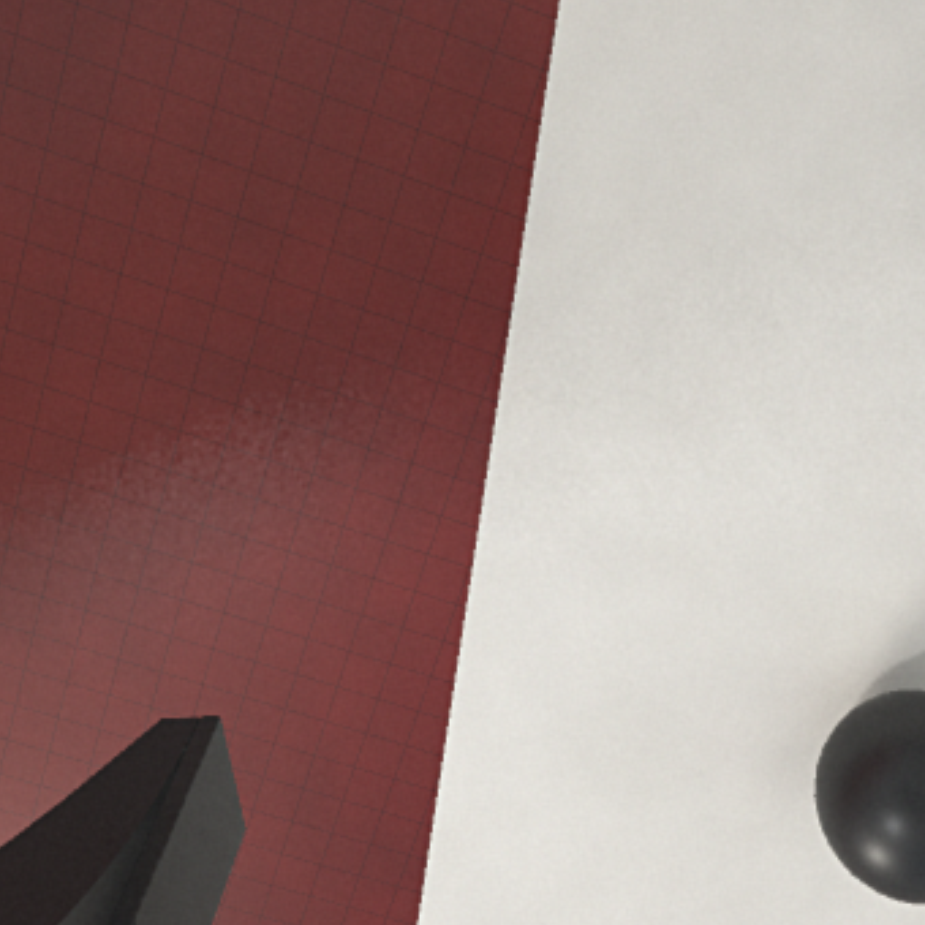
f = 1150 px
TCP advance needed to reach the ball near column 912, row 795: 11.8 cm
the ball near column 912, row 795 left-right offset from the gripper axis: right 7.5 cm
